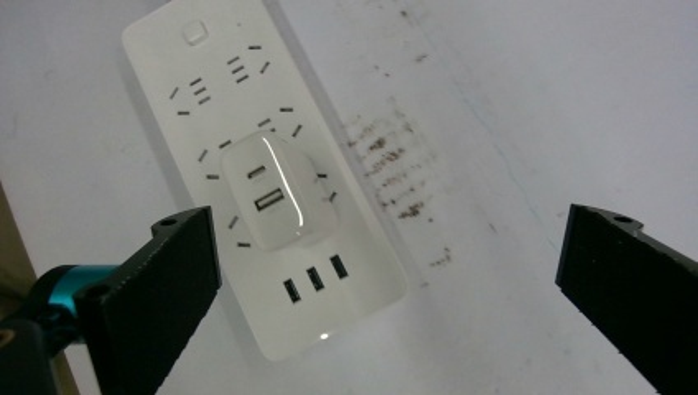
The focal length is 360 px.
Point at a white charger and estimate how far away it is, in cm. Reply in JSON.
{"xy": [287, 211], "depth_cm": 14.5}
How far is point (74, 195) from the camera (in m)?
0.238
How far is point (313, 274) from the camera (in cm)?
18.7
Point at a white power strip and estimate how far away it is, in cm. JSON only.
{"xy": [224, 86], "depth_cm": 20.3}
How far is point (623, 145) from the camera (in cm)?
20.5
